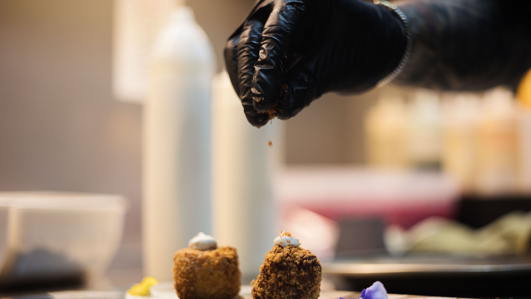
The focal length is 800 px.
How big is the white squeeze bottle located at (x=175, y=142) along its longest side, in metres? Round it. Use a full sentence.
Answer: The maximum extent of the white squeeze bottle located at (x=175, y=142) is roughly 0.26 meters.
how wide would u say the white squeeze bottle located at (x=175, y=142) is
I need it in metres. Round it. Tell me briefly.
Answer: The white squeeze bottle located at (x=175, y=142) measures 0.06 meters across.
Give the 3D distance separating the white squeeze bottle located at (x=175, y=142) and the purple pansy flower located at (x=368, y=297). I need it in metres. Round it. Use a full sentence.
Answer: Going straight from the white squeeze bottle located at (x=175, y=142) to the purple pansy flower located at (x=368, y=297) covers 0.31 meters.
